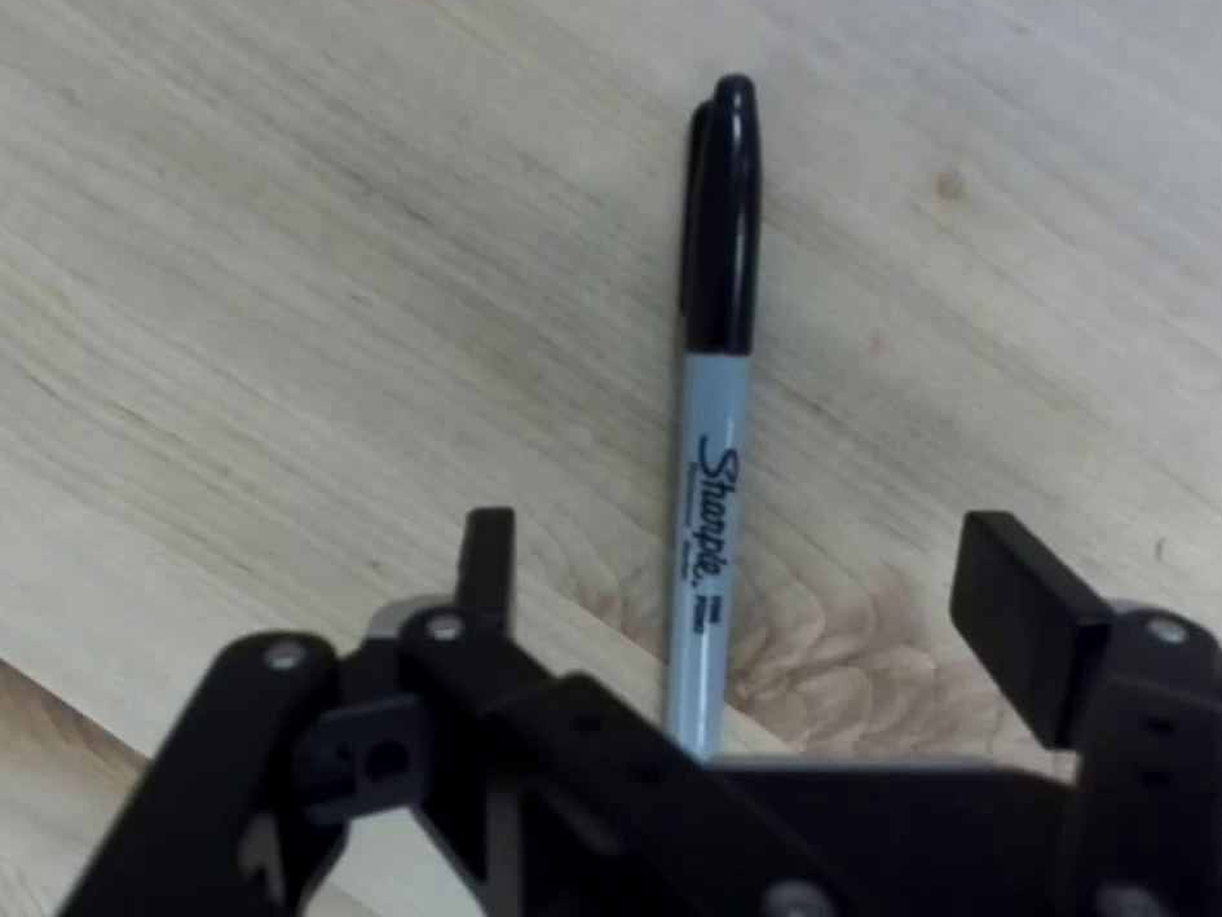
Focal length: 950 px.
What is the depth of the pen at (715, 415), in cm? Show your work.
True size ≈ 1.3 cm
Edge pixels: (678, 413), (745, 417)
Size in pixels = √((745 − 678)² + (417 − 413)²) = 67 px
Distance from the camera = focal length × true size / size in pixels = 950 × 1.3 / 67 = 18.4 cm
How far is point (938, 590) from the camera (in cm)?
18.8
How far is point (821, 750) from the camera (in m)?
0.194
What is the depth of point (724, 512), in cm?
18.0
